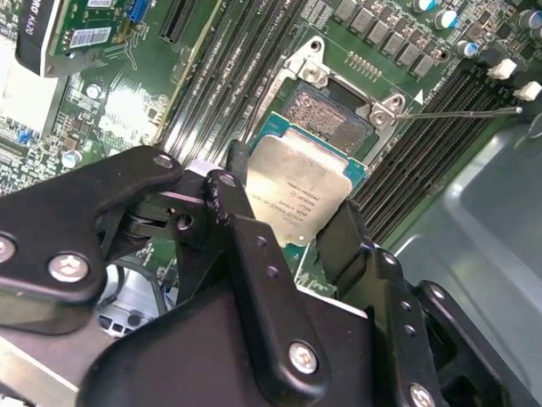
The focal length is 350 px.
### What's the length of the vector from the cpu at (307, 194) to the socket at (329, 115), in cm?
7.7cm

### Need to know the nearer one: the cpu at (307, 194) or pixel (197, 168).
pixel (197, 168)

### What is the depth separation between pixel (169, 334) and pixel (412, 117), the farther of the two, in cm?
13.4cm

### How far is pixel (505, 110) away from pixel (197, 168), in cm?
18.1cm

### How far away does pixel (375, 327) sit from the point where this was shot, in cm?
8.8cm

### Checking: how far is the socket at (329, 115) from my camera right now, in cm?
20.2cm

